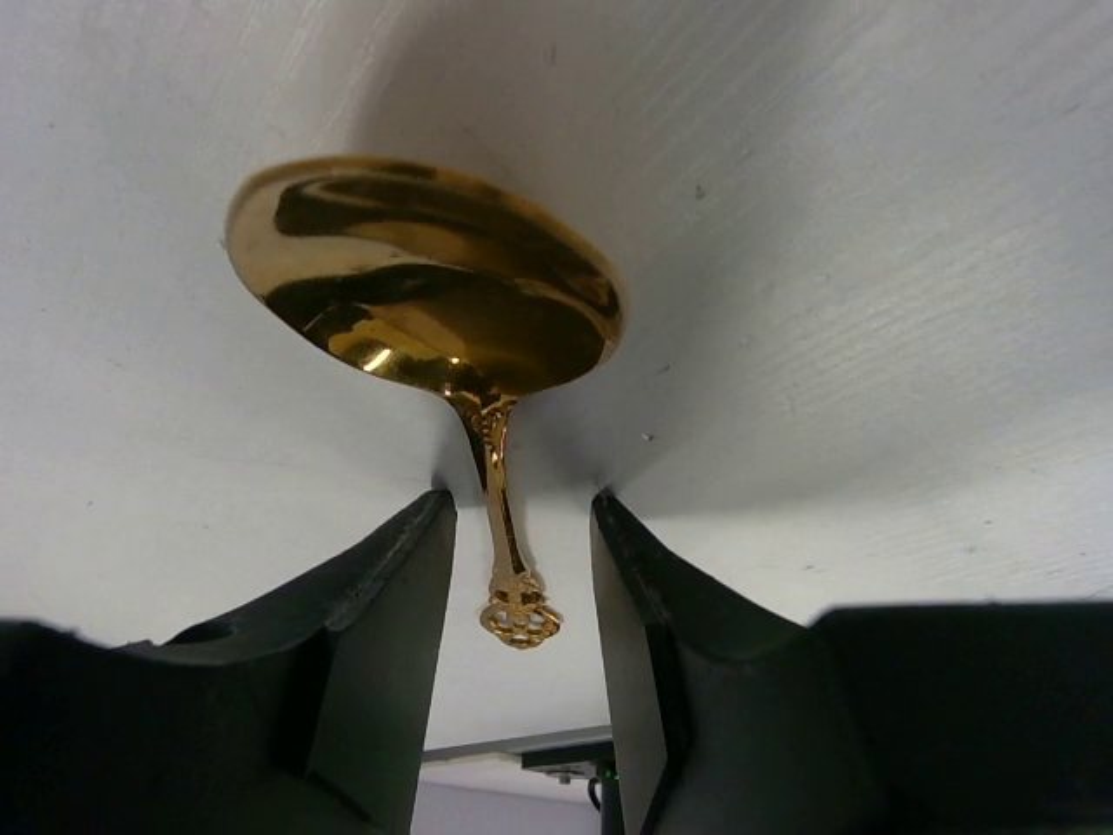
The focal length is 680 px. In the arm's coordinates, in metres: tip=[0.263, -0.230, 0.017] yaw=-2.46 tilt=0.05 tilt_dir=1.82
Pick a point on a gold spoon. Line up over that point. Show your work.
Gold spoon: pixel (414, 270)
Where the gripper would land: (524, 505)
Gap right in the picture ≈ -0.011 m
Gap up in the picture ≈ 0.076 m
Picture right, in the arm's axes = (cos(yaw), sin(yaw)) = (cos(-2.46), sin(-2.46)) = (-0.777, -0.630)
Picture up, in the arm's axes = (-sin(yaw), cos(yaw)) = (0.630, -0.777)
Move = gap right × picture right + gap up × picture up = -0.011 × (-0.777, -0.630) + 0.076 × (0.630, -0.777) = (0.056, -0.052) m
Target = tip + move = (0.263, -0.230) + (0.056, -0.052) = (0.319, -0.282) m
Length of the move = √(0.056² + (-0.052)²) = 0.076 m
Lined up before moving (within 0.02 m)? 0.076 ≥ 0.02, so no
